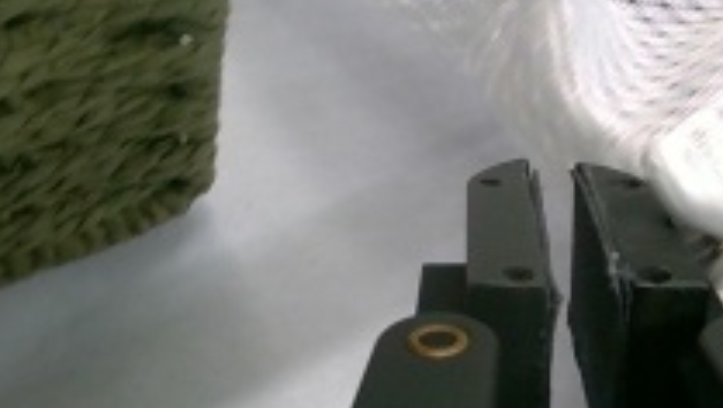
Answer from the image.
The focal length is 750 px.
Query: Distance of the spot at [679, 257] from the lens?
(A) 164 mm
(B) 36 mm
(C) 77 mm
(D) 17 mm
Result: C
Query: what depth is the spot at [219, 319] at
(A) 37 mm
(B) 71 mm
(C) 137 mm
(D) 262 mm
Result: C
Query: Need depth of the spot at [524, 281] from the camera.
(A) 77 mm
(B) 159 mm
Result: A
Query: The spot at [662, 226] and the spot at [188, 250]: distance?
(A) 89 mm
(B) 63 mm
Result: A
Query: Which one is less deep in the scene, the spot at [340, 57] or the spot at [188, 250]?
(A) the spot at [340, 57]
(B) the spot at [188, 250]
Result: B
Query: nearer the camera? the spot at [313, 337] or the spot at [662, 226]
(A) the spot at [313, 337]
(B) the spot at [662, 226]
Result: B
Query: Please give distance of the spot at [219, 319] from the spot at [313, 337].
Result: 16 mm
